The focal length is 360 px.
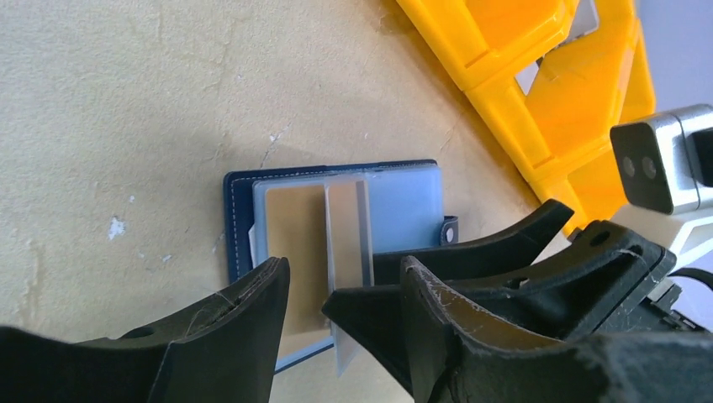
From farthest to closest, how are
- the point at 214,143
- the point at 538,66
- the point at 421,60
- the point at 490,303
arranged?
the point at 538,66
the point at 421,60
the point at 214,143
the point at 490,303

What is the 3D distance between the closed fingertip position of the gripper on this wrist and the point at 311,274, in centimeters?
5.1

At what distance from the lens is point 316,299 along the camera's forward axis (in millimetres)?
197

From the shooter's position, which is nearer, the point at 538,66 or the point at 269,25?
the point at 269,25

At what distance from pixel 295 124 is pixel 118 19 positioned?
0.084 m

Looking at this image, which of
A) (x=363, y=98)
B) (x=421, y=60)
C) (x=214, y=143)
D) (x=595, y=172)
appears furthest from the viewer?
(x=595, y=172)

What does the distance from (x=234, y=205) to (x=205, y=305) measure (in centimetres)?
8.4

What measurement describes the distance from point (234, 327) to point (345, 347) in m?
0.137

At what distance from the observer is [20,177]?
12.1 centimetres

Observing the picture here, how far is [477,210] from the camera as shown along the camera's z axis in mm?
311

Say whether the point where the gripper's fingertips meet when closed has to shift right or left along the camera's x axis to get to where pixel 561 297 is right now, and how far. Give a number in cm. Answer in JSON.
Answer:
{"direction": "right", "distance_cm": 8.0}

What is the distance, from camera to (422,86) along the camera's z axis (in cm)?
25.4

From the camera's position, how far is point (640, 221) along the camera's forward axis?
0.166 meters

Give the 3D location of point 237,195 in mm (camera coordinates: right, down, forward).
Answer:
(-58, -5, 169)

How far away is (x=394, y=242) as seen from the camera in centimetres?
23.3

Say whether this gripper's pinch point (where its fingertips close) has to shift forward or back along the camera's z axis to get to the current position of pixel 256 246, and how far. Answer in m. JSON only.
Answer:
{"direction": "forward", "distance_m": 0.026}

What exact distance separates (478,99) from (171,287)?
217 mm

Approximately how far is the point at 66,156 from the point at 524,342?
6.13 inches

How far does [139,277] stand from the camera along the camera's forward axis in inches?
5.75

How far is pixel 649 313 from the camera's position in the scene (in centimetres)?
12.9

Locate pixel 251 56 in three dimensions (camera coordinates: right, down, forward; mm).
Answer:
(-53, -71, 172)

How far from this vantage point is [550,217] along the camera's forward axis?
0.195 meters

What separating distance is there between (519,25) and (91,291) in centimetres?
25.8

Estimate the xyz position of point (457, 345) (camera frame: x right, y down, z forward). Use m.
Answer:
(0.017, 0.025, 0.065)

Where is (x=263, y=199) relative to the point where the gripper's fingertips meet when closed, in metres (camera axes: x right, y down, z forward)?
(-0.040, -0.028, 0.025)

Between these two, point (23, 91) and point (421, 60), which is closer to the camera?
point (23, 91)

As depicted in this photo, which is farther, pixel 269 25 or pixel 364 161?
pixel 364 161
